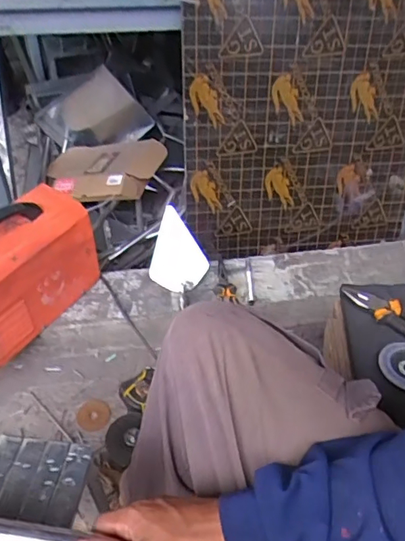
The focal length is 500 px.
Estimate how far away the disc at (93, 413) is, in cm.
96.4
